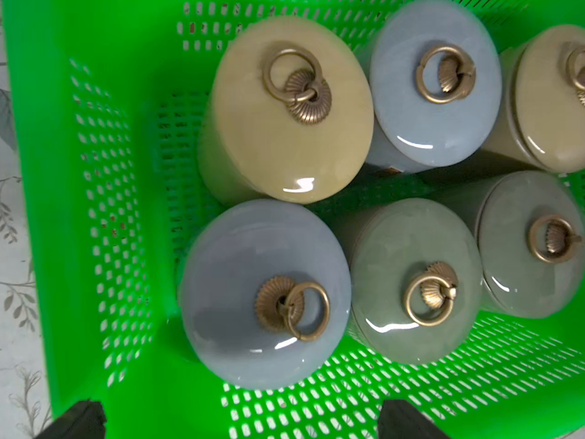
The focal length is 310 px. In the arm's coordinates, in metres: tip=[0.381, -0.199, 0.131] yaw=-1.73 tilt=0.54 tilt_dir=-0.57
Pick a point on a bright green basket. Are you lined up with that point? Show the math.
Bright green basket: pixel (58, 160)
Where the gripper would land: (231, 373)
Error right in the picture ~ -0.062 m
Error up in the picture ~ 0.078 m
Picture right, in the arm's axes = (cos(yaw), sin(yaw)) = (cos(-1.73), sin(-1.73)) = (-0.159, -0.987)
Picture up, in the arm's axes = (-sin(yaw), cos(yaw)) = (0.987, -0.159)
Move = error right * picture right + error up * picture up = -0.062 * (-0.159, -0.987) + 0.078 * (0.987, -0.159) = (0.087, 0.049) m
New position = tip + move = (0.381, -0.199) + (0.087, 0.049) = (0.468, -0.150) m
Length of the move = sqrt(0.087**2 + 0.049**2) = 0.100 m
Lined up (within 0.02 m)? 0.100 >= 0.02, so no
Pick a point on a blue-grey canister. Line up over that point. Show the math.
Blue-grey canister: pixel (264, 293)
Where the gripper would land: (231, 373)
Error right in the picture ~ 0.013 m
Error up in the picture ~ 0.030 m
Picture right, in the arm's axes = (cos(yaw), sin(yaw)) = (cos(-1.73), sin(-1.73)) = (-0.159, -0.987)
Picture up, in the arm's axes = (-sin(yaw), cos(yaw)) = (0.987, -0.159)
Move = error right * picture right + error up * picture up = 0.013 * (-0.159, -0.987) + 0.030 * (0.987, -0.159) = (0.028, -0.018) m
New position = tip + move = (0.381, -0.199) + (0.028, -0.018) = (0.409, -0.217) m
Length of the move = sqrt(0.028**2 + (-0.018)**2) = 0.033 m
Lined up to begin with (within 0.02 m)? 0.033 >= 0.02, so no
